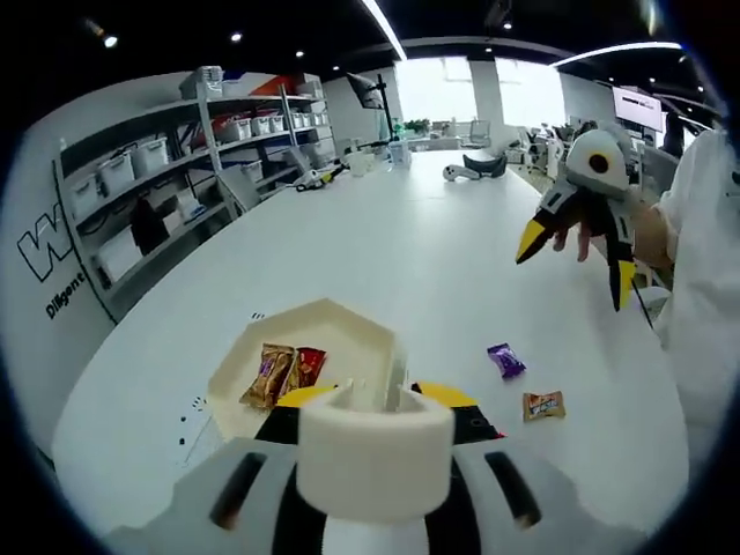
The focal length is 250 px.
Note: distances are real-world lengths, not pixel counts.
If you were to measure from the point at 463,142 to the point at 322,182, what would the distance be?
3902 mm

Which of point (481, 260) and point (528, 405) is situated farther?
point (481, 260)

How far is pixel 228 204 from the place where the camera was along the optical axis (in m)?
1.943

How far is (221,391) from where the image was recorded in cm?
20.9

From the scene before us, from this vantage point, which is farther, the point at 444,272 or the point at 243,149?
the point at 243,149

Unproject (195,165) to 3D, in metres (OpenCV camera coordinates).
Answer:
(-1.895, -1.175, 1.867)

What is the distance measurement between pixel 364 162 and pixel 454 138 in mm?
2454

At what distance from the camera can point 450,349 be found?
0.796 feet

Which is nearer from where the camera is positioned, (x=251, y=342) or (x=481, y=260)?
(x=251, y=342)

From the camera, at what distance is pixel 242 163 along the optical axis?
2603 mm

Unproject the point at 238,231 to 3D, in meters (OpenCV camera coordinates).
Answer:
(-0.483, -0.160, 0.760)

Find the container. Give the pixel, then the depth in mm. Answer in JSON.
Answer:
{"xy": [347, 330], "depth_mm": 276}

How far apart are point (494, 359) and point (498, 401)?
4.8 centimetres

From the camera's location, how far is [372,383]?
220 millimetres

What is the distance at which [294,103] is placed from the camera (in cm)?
300.1

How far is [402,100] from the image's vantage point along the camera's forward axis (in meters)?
4.167

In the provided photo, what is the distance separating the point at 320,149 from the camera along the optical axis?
3560 millimetres

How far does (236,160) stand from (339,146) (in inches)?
82.26
